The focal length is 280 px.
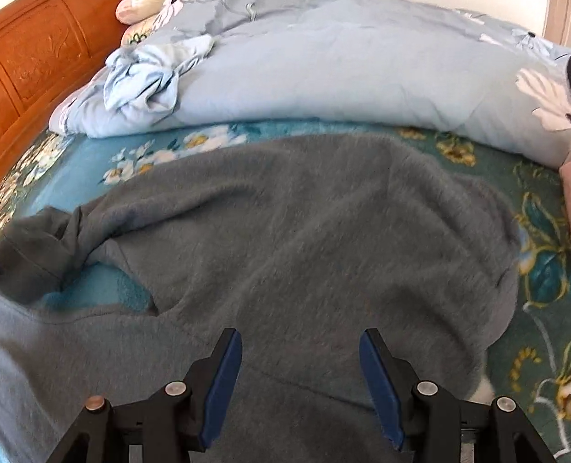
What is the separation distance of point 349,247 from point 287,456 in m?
0.123

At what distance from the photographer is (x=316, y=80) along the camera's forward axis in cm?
29.0

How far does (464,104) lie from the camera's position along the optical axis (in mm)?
227

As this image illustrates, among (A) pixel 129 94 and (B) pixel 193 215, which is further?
(A) pixel 129 94

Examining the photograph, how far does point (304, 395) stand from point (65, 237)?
0.840ft

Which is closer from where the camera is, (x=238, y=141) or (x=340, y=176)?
(x=340, y=176)

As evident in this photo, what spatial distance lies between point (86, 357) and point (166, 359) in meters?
0.086

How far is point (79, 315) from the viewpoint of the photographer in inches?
7.31

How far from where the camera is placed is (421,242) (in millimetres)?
156

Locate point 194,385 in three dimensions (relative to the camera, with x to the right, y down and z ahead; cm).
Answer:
(-2.9, 4.6, 7.4)

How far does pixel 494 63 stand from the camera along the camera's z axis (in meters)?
0.278

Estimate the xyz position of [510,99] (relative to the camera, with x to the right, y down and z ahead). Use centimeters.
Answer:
(25.3, -16.3, 21.8)

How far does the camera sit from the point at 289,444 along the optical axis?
109 mm

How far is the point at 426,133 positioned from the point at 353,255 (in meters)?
0.197

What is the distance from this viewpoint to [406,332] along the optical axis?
0.434 feet

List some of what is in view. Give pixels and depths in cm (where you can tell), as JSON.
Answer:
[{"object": "pale blue quilt", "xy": [346, 72], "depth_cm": 29.2}, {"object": "wooden headboard", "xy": [16, 63]}, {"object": "teal flowered bedspread", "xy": [552, 242]}]

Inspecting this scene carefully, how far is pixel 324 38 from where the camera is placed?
1.296 ft

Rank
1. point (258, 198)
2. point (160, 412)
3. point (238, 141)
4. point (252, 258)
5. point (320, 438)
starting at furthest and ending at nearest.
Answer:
1. point (238, 141)
2. point (258, 198)
3. point (252, 258)
4. point (320, 438)
5. point (160, 412)
